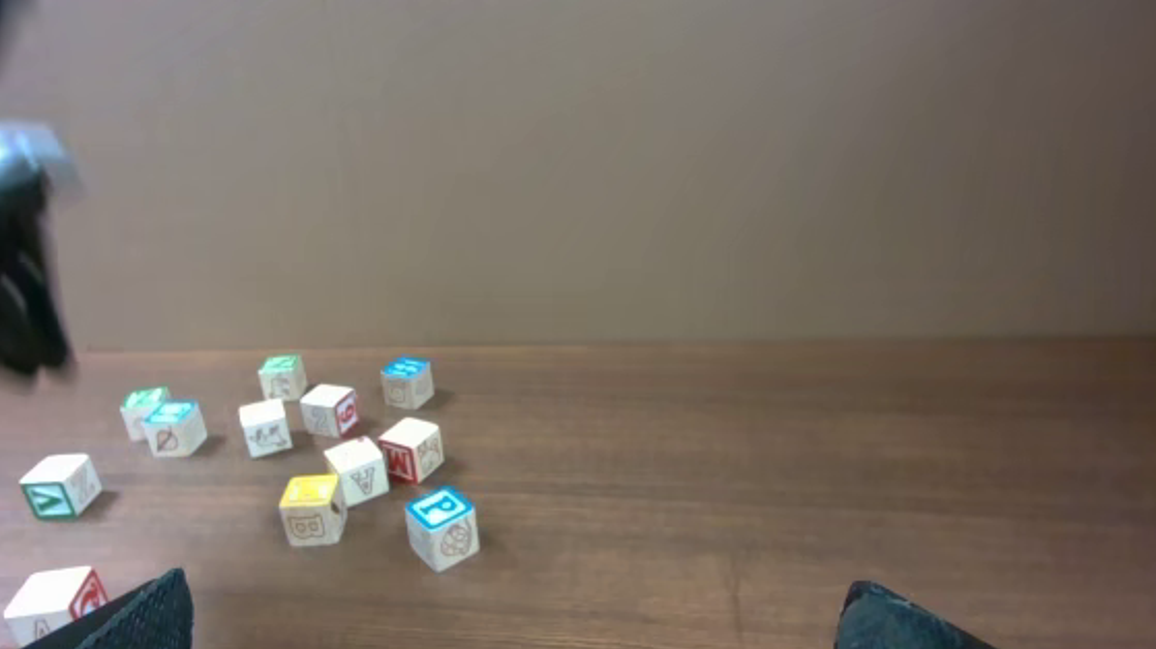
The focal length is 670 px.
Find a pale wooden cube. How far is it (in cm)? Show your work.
Location: (441, 513)
Endpoints: (428, 497), (459, 560)
Span in pixels = √((459 - 428)² + (560 - 497)²) = 70 px
True span ≈ 3.9 cm
Depth = focal length × true span / span in pixels = 670 × 3.9 / 70 = 37.3 cm
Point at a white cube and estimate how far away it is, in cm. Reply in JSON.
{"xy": [63, 594], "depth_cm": 32.9}
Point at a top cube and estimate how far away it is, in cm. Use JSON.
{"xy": [408, 379], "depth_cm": 52.8}
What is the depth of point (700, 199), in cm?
56.4
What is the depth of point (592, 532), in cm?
39.1
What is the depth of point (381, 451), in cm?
44.7
